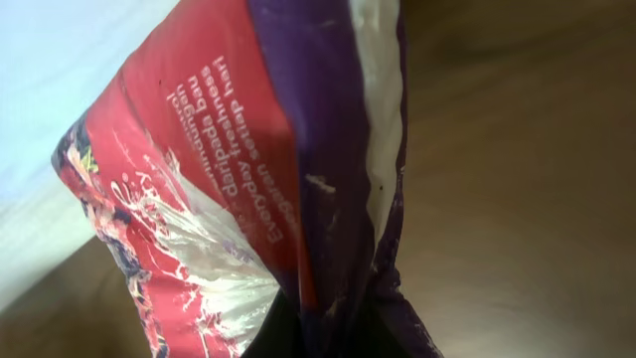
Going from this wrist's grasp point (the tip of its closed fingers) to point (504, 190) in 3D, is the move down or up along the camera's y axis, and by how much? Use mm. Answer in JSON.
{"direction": "up", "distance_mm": 25}

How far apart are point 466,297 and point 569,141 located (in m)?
0.136

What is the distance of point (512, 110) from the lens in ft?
0.784

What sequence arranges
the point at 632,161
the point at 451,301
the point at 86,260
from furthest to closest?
the point at 86,260 → the point at 451,301 → the point at 632,161

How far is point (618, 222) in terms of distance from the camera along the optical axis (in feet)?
0.685

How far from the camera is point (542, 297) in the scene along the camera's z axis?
0.749 ft

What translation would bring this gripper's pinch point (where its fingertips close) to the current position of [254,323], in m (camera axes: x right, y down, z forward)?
(-0.020, 0.015, 0.015)

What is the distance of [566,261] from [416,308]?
11.5 centimetres

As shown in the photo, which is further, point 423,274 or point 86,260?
point 86,260

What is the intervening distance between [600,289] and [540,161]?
92 millimetres

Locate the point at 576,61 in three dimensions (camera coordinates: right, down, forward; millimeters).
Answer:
(181, -80, 220)

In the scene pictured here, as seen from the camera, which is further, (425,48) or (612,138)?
(425,48)

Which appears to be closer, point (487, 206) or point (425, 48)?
point (487, 206)

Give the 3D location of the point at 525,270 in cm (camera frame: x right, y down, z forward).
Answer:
(15.4, 6.8, 23.4)

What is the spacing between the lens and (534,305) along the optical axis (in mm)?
231

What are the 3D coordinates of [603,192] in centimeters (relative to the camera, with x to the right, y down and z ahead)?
(19.2, 1.0, 21.3)

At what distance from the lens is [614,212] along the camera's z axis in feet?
0.688

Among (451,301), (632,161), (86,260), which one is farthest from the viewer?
(86,260)

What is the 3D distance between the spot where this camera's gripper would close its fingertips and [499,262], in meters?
0.205

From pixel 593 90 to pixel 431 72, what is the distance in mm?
109

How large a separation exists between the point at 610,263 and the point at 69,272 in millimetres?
738

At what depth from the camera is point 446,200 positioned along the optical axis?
0.261m

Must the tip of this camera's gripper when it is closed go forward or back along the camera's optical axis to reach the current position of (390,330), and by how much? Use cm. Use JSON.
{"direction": "back", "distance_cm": 3.5}

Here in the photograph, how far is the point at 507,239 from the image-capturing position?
0.786ft

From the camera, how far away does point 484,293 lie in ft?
0.809

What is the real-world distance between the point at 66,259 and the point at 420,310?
24.52 inches

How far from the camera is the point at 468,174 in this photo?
25.3 centimetres
